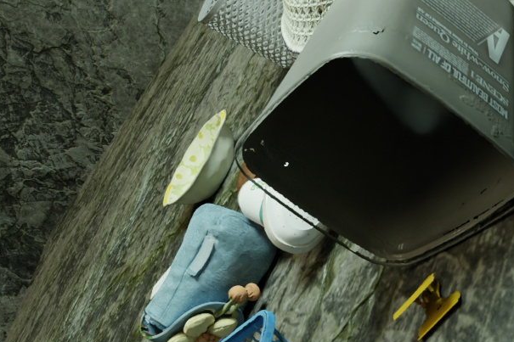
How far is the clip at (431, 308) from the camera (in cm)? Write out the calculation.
Edge pixels: (459, 292), (417, 338)
Physical span ≈ 5.0 cm
Span in the image = √((459 − 417)² + (338 − 292)²) = 62 px
Focal length ≈ 780 px
Distance = focal length × physical span / span in the image = 780 × 5.0 / 62 = 62.9 cm
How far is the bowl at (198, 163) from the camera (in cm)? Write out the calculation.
Edge pixels: (224, 109), (170, 205)
Physical span ≈ 20.2 cm
Span in the image = √((224 − 170)² + (205 − 109)²) = 110 px
Distance = focal length × physical span / span in the image = 780 × 20.2 / 110 = 143.2 cm
